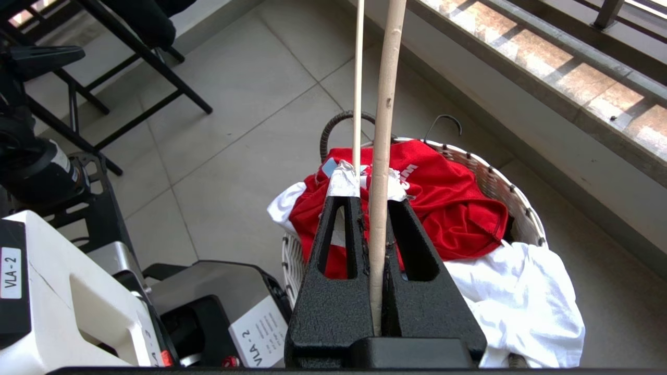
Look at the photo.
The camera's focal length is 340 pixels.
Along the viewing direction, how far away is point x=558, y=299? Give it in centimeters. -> It's 35.9 centimeters away.
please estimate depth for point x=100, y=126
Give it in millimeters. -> Estimated at 1403 millimeters.
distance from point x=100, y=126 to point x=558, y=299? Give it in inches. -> The distance is about 64.9 inches.
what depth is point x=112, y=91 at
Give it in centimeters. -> Depth: 138.1 centimeters.
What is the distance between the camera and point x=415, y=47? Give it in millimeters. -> I'd estimate 920 millimeters.
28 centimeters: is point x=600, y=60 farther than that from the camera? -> Yep.
